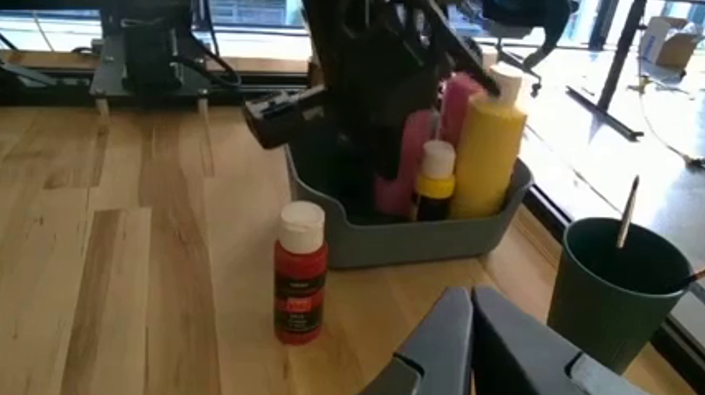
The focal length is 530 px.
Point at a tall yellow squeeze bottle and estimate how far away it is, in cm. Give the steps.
Pixel: (491, 148)
Edge pixels: (469, 217), (510, 70)
Apparent span = sqrt((510 - 469)**2 + (217 - 70)**2) = 153 px
Real span ~ 12.7 cm
Distance from the camera = focal length * real span / apparent span = 530 * 12.7 / 153 = 44.0 cm
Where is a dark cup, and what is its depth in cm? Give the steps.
Pixel: (613, 288)
Edge pixels: (561, 249), (661, 322)
Apparent span = sqrt((661 - 561)**2 + (322 - 249)**2) = 124 px
Real span ~ 7.4 cm
Distance from the camera = focal length * real span / apparent span = 530 * 7.4 / 124 = 31.6 cm
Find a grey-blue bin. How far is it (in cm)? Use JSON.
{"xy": [420, 234], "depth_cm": 43.7}
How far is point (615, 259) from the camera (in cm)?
36.9
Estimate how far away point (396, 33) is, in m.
0.346
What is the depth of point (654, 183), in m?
2.612
